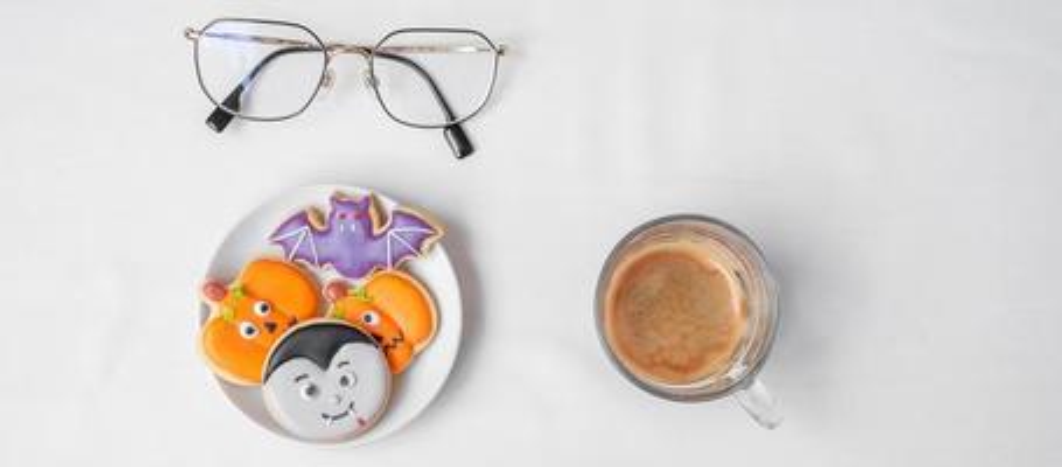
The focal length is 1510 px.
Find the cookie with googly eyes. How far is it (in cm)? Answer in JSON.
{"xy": [325, 381], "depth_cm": 64.7}
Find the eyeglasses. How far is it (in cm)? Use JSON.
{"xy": [304, 71], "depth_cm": 68.4}
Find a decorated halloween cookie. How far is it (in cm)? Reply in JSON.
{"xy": [355, 237], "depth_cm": 66.3}
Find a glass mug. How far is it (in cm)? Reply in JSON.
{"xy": [745, 302], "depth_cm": 67.8}
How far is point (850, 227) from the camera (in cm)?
70.0
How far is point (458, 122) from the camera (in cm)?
68.4
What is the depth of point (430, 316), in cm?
66.3
